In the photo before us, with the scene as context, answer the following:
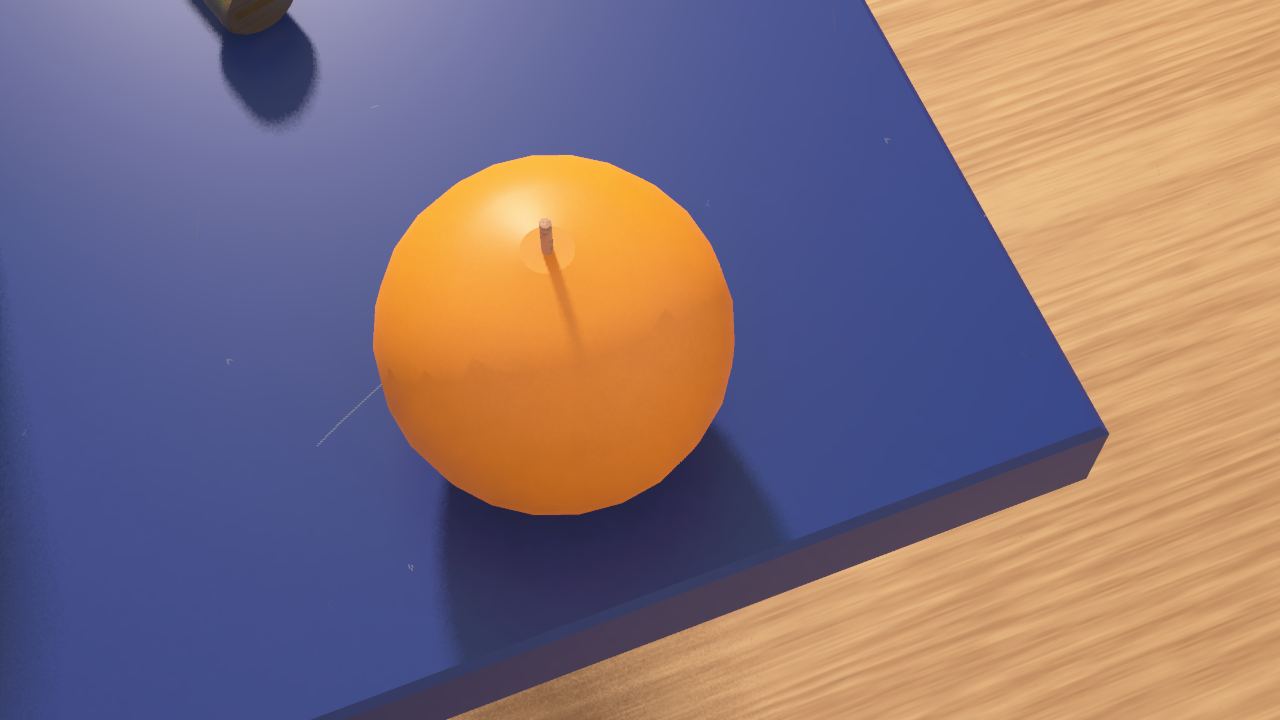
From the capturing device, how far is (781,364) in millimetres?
449

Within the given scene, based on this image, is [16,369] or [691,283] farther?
[16,369]

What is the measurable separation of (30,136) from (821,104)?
0.204 m

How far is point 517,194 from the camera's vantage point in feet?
1.272

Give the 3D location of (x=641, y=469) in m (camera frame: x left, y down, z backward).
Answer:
(0.000, 0.023, -0.392)

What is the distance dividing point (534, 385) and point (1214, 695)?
0.999 m

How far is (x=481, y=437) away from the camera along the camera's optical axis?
1.250 ft

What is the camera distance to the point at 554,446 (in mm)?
380

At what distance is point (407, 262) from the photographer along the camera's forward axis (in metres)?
0.391

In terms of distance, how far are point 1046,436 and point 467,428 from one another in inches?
5.65

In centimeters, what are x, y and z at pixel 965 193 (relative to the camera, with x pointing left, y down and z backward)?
(-8.2, -4.2, -47.1)

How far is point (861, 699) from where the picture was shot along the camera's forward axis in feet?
4.126

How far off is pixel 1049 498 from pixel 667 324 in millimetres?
992

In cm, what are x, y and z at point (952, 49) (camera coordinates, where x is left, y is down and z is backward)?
(-25.3, -25.1, -150.8)

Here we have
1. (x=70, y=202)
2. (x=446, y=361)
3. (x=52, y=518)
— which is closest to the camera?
(x=446, y=361)

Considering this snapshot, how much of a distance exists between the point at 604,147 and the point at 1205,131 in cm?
109.9

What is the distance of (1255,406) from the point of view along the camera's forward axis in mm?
1359

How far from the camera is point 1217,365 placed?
1.375 m

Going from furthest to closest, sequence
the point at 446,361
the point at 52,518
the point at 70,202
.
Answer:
the point at 70,202
the point at 52,518
the point at 446,361

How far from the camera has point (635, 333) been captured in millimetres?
377

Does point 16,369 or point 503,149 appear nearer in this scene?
point 16,369

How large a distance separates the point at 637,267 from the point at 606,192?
20mm
